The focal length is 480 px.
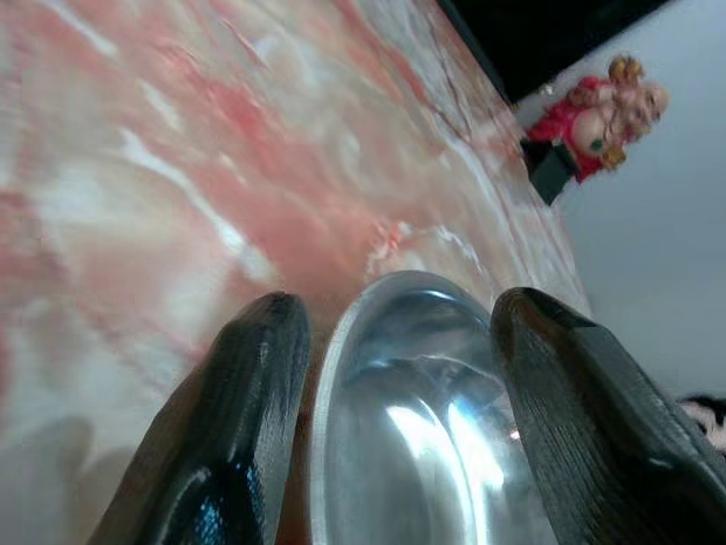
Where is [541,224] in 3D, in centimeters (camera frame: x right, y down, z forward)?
(24.1, -6.4, 63.7)

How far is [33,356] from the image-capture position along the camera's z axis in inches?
4.50

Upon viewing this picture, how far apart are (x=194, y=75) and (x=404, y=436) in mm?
181

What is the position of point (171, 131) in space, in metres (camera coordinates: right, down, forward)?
(-0.074, -0.054, 0.184)

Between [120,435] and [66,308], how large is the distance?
1.43 inches

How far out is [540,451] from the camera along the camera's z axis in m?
0.081

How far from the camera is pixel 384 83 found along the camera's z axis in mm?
393

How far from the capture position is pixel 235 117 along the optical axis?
0.712 ft

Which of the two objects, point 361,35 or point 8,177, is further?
point 361,35

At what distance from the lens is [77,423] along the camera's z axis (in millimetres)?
115

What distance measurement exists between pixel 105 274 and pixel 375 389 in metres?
0.108

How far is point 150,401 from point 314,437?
4.7 cm

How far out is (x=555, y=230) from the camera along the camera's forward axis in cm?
70.9

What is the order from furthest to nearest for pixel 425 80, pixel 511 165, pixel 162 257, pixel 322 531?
1. pixel 511 165
2. pixel 425 80
3. pixel 162 257
4. pixel 322 531

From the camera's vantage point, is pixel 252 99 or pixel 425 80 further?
pixel 425 80

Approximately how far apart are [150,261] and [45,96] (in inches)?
2.44

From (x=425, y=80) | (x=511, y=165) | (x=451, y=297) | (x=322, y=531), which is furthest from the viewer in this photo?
(x=511, y=165)

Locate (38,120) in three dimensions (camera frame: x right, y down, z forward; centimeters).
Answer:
(-9.9, -4.6, 14.4)

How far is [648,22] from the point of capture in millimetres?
901

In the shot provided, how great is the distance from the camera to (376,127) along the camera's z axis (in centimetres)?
33.6

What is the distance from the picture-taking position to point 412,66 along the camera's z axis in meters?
0.484

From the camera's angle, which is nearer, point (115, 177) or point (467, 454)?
point (115, 177)

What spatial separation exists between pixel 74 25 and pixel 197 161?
6.3 cm
